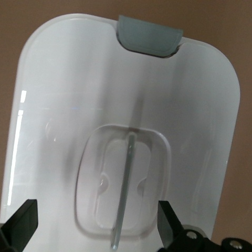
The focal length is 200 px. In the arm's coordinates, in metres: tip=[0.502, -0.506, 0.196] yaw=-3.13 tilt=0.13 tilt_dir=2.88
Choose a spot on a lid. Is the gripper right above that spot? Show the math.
Lid: pixel (73, 78)
Where the gripper would land: (95, 180)
Error right in the picture ≈ -0.020 m
Error up in the picture ≈ 0.107 m
Picture right, in the arm's axes = (cos(yaw), sin(yaw)) = (cos(-3.13), sin(-3.13)) = (-1.000, -0.012)
Picture up, in the arm's axes = (-sin(yaw), cos(yaw)) = (0.012, -1.000)
Move = error right * picture right + error up * picture up = -0.020 * (-1.000, -0.012) + 0.107 * (0.012, -1.000) = (0.021, -0.107) m
Target = tip + move = (0.502, -0.506) + (0.021, -0.107) = (0.523, -0.613) m
Distance to move = sqrt(0.021^2 + (-0.107)^2) = 0.109 m
Lined up (within 0.02 m)? 0.109 >= 0.02, so no
